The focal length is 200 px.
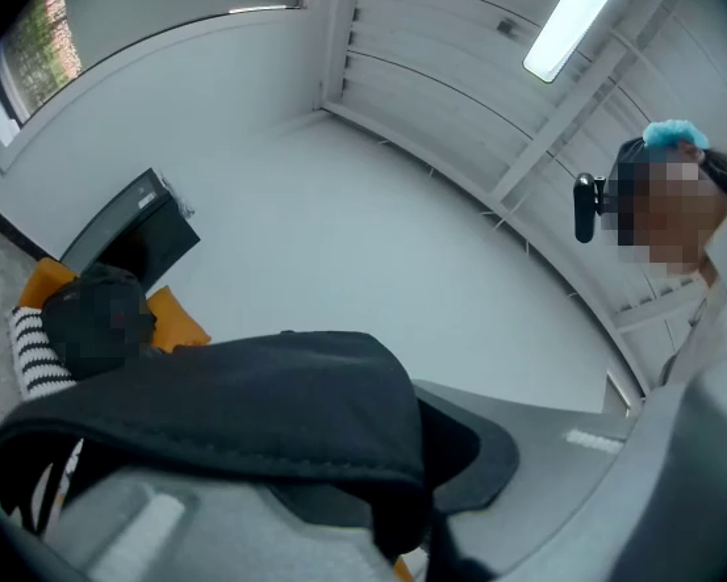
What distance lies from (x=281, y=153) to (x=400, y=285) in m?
1.711

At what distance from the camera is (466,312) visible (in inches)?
51.60

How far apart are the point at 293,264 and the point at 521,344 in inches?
70.83

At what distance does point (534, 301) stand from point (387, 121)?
245.0 centimetres

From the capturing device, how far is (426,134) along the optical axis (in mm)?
1667

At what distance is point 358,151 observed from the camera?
181.3cm

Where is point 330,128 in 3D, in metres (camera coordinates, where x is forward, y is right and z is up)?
(1.934, -0.425, 1.903)

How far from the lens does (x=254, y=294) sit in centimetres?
114.1

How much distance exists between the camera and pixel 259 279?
3.878 ft

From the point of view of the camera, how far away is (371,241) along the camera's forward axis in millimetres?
1412

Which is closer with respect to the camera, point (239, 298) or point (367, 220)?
point (239, 298)

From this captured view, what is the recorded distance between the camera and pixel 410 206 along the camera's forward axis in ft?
5.295

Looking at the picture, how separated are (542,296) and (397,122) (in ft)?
7.795

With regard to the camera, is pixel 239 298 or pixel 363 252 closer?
pixel 239 298

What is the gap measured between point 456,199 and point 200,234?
2.268 m

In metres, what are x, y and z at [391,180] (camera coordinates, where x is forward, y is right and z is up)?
(1.709, 0.246, 1.043)

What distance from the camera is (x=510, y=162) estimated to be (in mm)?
1320

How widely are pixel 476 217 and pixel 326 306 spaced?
166.5cm

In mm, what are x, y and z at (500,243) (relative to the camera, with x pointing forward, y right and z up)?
(1644, 1324, 461)

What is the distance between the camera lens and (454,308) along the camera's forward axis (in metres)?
1.310

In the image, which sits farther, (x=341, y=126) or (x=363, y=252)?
(x=341, y=126)
